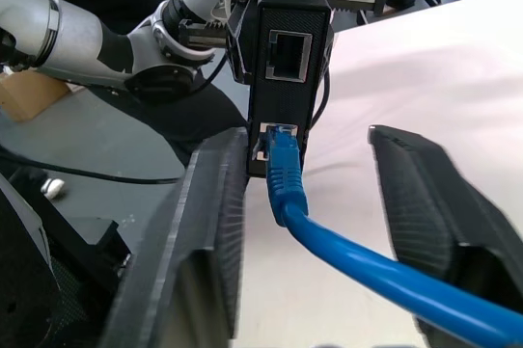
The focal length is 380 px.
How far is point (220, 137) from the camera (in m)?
0.093
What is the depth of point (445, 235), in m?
0.063
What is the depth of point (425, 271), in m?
0.068
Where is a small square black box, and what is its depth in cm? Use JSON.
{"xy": [285, 64], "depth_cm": 12.7}
